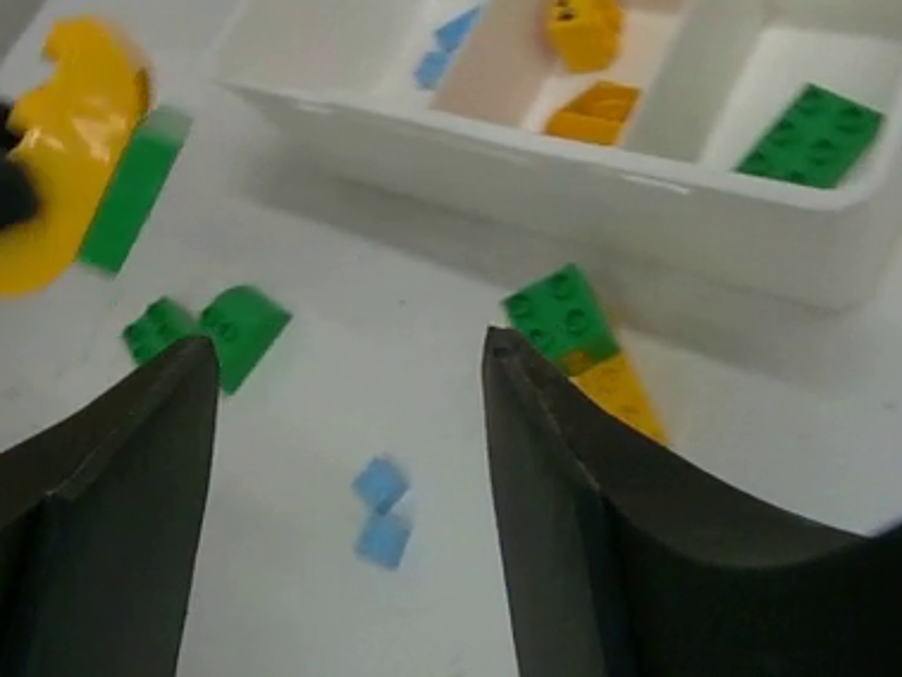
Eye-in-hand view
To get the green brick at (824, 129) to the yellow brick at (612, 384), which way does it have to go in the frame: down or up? down
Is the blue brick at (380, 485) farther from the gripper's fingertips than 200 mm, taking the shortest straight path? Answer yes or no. yes
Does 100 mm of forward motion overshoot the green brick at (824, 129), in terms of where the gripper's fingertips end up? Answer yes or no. no
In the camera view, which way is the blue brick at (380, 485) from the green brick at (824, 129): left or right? left
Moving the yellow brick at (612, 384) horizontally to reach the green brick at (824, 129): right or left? right
